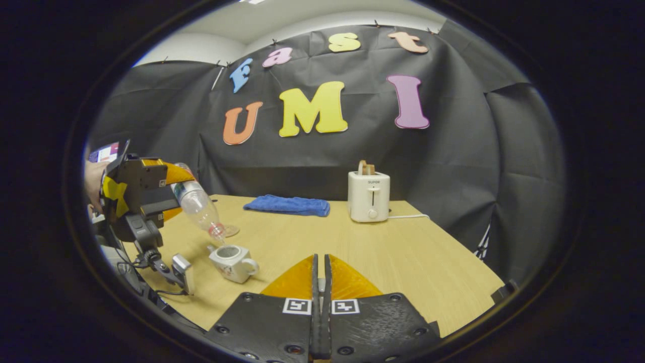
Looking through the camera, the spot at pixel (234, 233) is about 40 centimeters away.
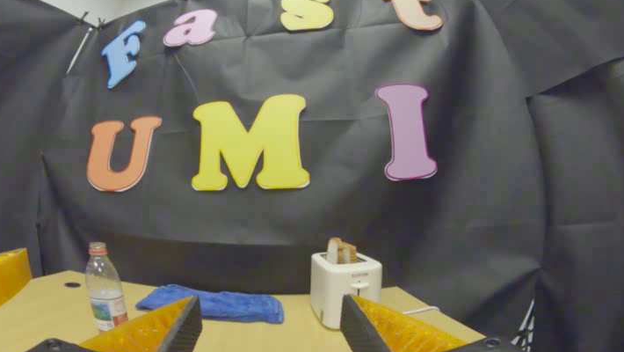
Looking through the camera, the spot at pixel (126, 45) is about 94 centimeters away.
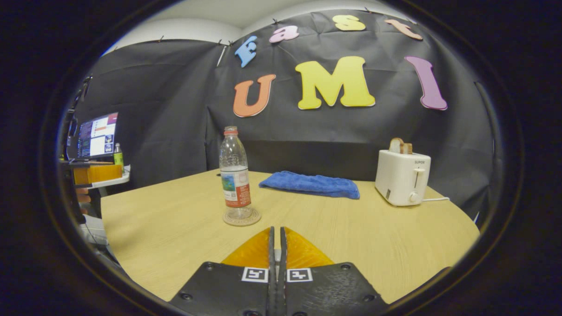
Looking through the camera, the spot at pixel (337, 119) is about 58 centimeters away.
